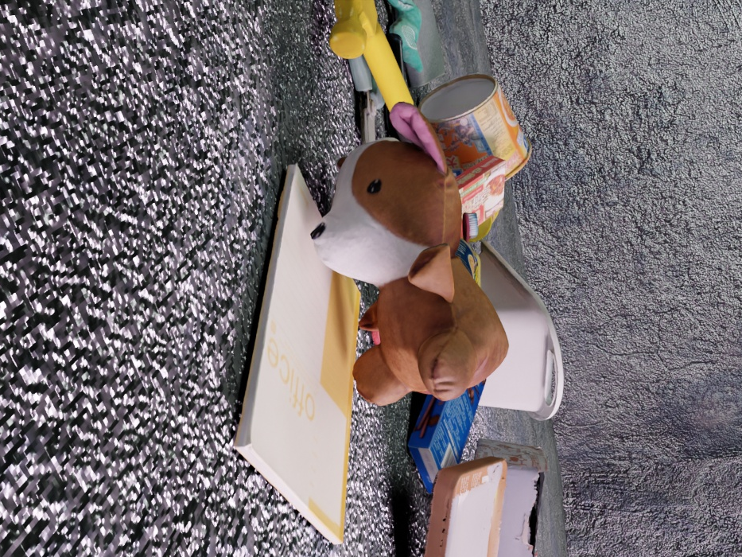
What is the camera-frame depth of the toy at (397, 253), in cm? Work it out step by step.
Edges: (391, 110), (481, 383)
Actual size across the line of sight ≈ 20.3 cm
Size in the image = sqrt((481 - 391)^2 + (383 - 110)^2) = 287 px
Focal length ≈ 730 px
Depth = focal length * actual size / size in the image = 730 * 20.3 / 287 = 51.6 cm
